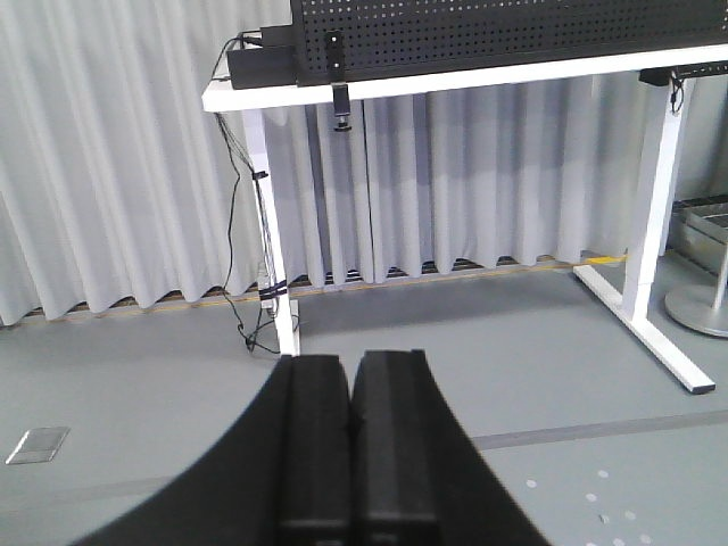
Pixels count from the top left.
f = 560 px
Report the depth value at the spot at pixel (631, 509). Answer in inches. 44.5 inches.
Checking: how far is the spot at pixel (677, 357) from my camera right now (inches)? 60.2 inches.
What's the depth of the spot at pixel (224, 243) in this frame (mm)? 1933 millimeters.
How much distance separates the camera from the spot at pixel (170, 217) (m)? 1.854 meters.
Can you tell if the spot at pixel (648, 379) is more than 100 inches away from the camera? No.
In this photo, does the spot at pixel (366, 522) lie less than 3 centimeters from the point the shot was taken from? No.
